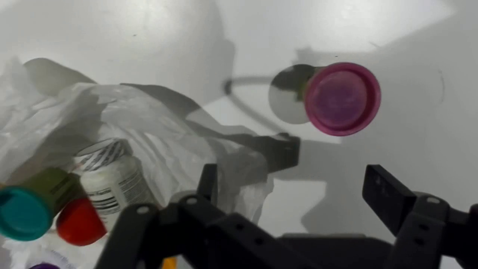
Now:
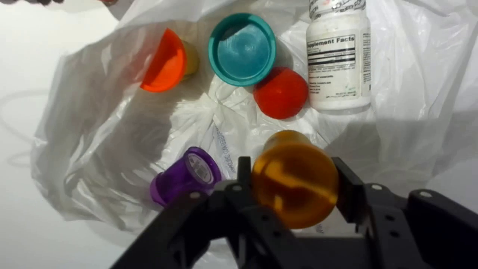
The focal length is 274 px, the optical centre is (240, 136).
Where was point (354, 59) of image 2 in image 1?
[116, 204]
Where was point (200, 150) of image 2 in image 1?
[44, 263]
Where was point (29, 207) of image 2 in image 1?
out of view
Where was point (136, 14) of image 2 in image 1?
out of view
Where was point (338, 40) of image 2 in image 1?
[98, 194]
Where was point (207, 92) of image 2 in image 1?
hidden
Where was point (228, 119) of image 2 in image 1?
[55, 239]
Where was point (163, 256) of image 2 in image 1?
on the gripper
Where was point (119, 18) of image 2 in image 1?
out of view
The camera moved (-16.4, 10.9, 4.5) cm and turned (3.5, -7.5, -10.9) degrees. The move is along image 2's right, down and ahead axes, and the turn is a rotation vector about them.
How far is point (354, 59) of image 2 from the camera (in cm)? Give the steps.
Match in image 1: (116, 204)
Lens distortion: small
Corrected for the turn = (116, 204) rotated by (-3.5, 7.5, 10.9) degrees = (144, 197)
Disparity in x = 144 − 354 = -210 px
Pixels from centre = 144 − 240 = -96 px
Depth = (focal length × move right − pixels from centre × move ahead) / disparity = (274 × (-16.4) − (-96) × 4.5) / (-210) = (-4493.6 − (-432)) / (-210) = -4061.6 / (-210) = 19.3 cm
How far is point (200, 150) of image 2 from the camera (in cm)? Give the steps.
Match in image 1: (44, 263)
Lens distortion: small
Corrected for the turn = (44, 263) rotated by (-3.5, 7.5, 10.9) degrees = (70, 238)
Disparity in x = 70 − 200 = -130 px
Pixels from centre = 70 − 240 = -170 px
Depth = (focal length × move right − pixels from centre × move ahead) / disparity = (274 × (-16.4) − (-170) × 4.5) / (-130) = (-4493.6 − (-765)) / (-130) = -3728.6 / (-130) = 28.7 cm
